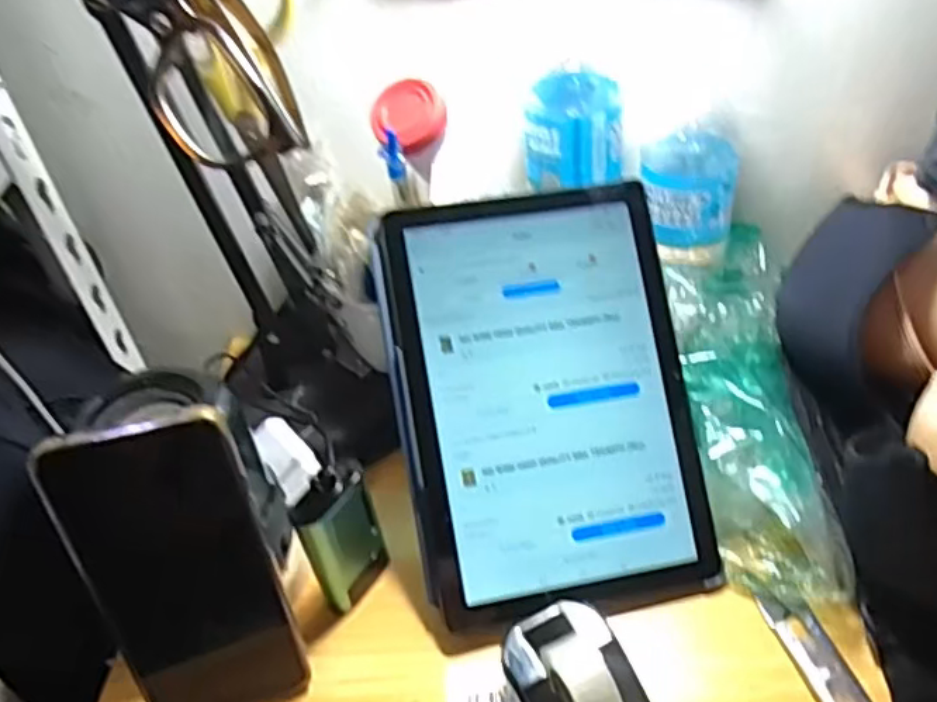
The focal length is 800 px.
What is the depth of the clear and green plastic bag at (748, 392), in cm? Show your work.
Endpoints: (736, 226), (833, 602)
True size: about 22.9 cm
Size in pixels = sqrt((833 - 736)^2 + (602 - 226)^2) = 388 px
Distance = focal length * true size / size in pixels = 800 * 22.9 / 388 = 47.2 cm
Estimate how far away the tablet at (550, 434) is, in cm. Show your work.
Endpoints: (538, 193), (610, 610)
True size: about 23.8 cm
Size in pixels = sqrt((610 - 538)^2 + (610 - 193)^2) = 423 px
Distance = focal length * true size / size in pixels = 800 * 23.8 / 423 = 45.0 cm
